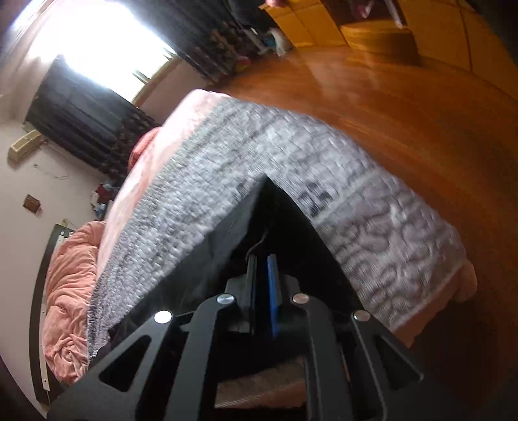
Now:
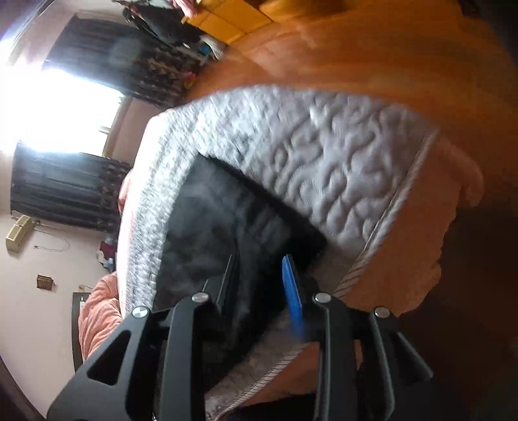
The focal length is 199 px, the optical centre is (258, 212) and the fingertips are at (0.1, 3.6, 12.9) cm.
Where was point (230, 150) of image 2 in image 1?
[303, 194]
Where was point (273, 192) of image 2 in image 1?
[335, 258]
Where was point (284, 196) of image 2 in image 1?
[344, 266]
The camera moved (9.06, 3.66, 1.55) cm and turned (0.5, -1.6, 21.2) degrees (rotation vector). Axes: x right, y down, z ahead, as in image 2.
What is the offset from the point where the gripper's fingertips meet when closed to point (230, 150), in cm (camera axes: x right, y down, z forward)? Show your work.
Match in image 1: (303, 194)
Lens distortion: small
Without the rotation = (303, 194) rotated by (-0.5, 1.6, -21.2) degrees = (299, 179)
Shift in x = 299 − 230 = 69 px
Pixels from centre = 299 − 258 = 41 px
Depth = (focal length × move right − pixels from centre × move ahead) / shift = (199 × 9.06 − 41 × 1.55) / 69 = (1802.94 − 63.55) / 69 = 1739.39 / 69 = 25.2 cm
Right of the camera ≈ -3.7 cm
Down from the camera ≈ -8.2 cm
From the fingertips = (right, down, depth) − fingertips = (-3.7, -8.2, 25.2) − (0.1, 3.6, 12.9) = (-3.8, -11.8, 12.3) cm
If I closed now, would that point be between the fingertips? no
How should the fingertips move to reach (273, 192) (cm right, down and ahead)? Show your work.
Match in image 1: (335, 258)
Lens distortion: too large to triangulate
Depth ≈ 18.4 cm
Right of the camera = (x − centre x) × depth / focal length = (273 − 258) × 18.4 / 199 = 1.4 cm
Down from the camera = (y − centre y) × depth / focal length = (192 − 212) × 18.4 / 199 = -1.8 cm
From the fingertips = (right, down, depth) − fingertips = (1.4, -1.8, 18.4) − (0.1, 3.6, 12.9) = (1.3, -5.4, 5.5) cm
If I closed now, would that point be between the fingertips? no
